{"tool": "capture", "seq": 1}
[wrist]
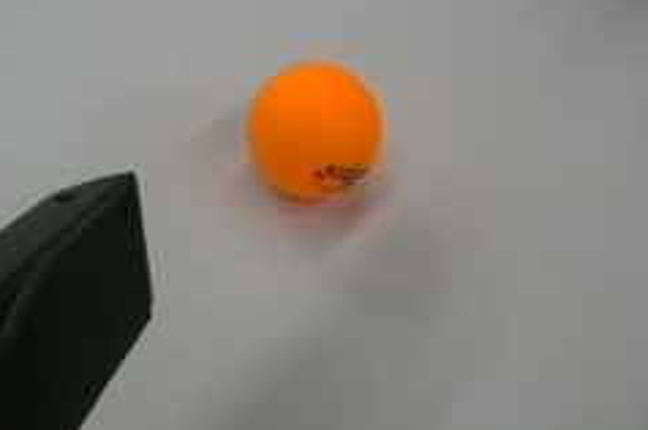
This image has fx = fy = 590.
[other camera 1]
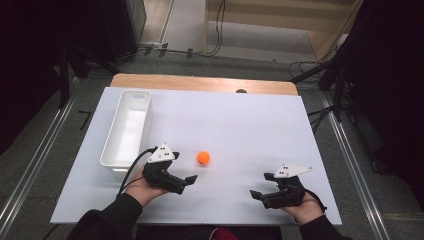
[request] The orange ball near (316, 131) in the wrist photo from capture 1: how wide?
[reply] roughly 3.9 cm
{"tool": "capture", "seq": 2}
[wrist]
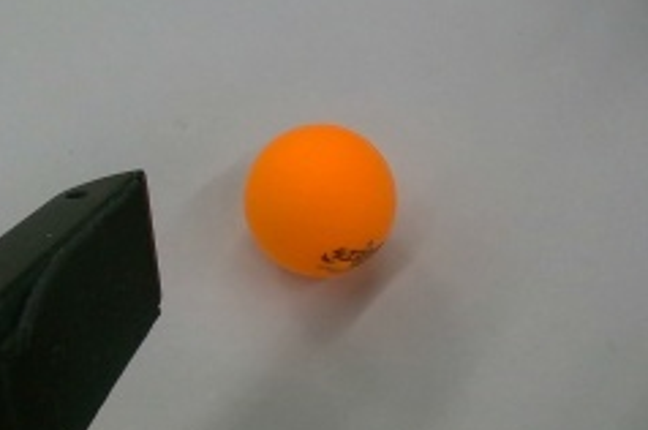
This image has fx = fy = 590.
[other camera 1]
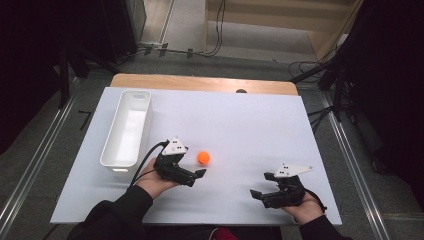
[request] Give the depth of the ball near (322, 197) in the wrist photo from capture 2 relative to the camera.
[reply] Close to 14.3 cm.
